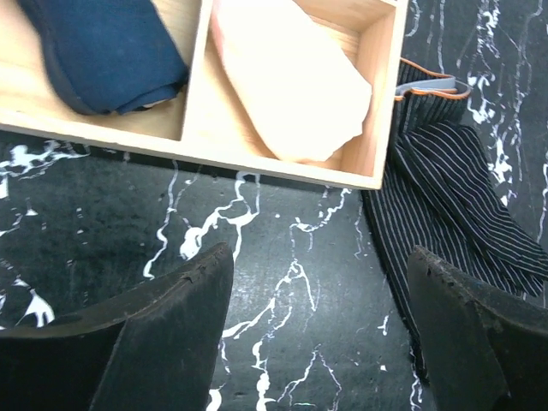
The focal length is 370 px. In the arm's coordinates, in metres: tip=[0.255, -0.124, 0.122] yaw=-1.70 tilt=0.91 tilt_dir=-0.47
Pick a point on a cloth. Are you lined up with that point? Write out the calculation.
Cloth: pixel (113, 62)
Going straight down, the gripper lands at: (255, 229)
Error right in the image ≈ -0.079 m
Error up in the image ≈ 0.086 m
Image right, in the arm's axes = (cos(yaw), sin(yaw)) = (cos(-1.70), sin(-1.70)) = (-0.129, -0.992)
Image up, in the arm's axes = (-sin(yaw), cos(yaw)) = (0.992, -0.129)
Move = error right · image right + error up · image up = -0.079 · (-0.129, -0.992) + 0.086 · (0.992, -0.129) = (0.096, 0.067) m
New position = tip + move = (0.255, -0.124) + (0.096, 0.067) = (0.351, -0.057) m
Length of the move = √(0.096² + 0.067²) = 0.117 m
Lined up (within 0.02 m)? 0.117 ≥ 0.02, so no
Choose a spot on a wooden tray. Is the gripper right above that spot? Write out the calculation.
Wooden tray: pixel (14, 98)
Going straight down, the gripper lands at: (255, 229)
Error right in the image ≈ -0.127 m
Error up in the image ≈ 0.072 m
Image right, in the arm's axes = (cos(yaw), sin(yaw)) = (cos(-1.70), sin(-1.70)) = (-0.129, -0.992)
Image up, in the arm's axes = (-sin(yaw), cos(yaw)) = (0.992, -0.129)
Move = error right · image right + error up · image up = -0.127 · (-0.129, -0.992) + 0.072 · (0.992, -0.129) = (0.088, 0.117) m
New position = tip + move = (0.255, -0.124) + (0.088, 0.117) = (0.343, -0.007) m
Length of the move = √(0.088² + 0.117²) = 0.146 m
Lined up (within 0.02 m)? 0.146 ≥ 0.02, so no
